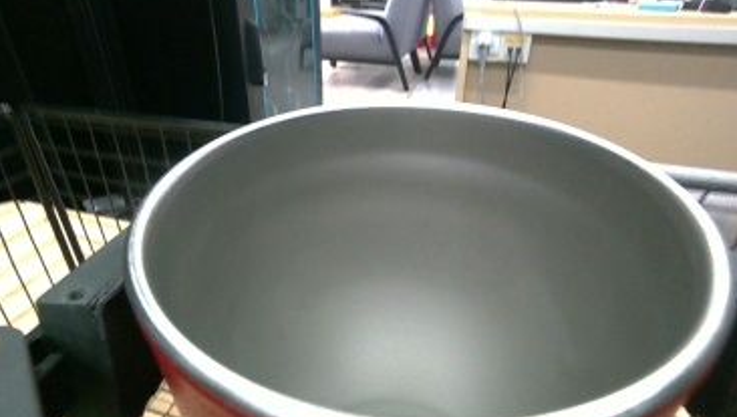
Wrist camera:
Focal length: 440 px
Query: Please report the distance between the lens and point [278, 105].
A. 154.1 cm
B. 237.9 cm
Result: A
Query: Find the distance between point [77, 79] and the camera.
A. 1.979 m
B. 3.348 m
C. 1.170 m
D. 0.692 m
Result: C
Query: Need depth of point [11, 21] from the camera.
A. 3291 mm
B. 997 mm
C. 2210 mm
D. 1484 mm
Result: B
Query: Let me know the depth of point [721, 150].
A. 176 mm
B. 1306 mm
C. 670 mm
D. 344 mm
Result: B
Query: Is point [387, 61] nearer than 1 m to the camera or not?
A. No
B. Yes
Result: A
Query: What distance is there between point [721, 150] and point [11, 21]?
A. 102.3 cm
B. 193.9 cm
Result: B
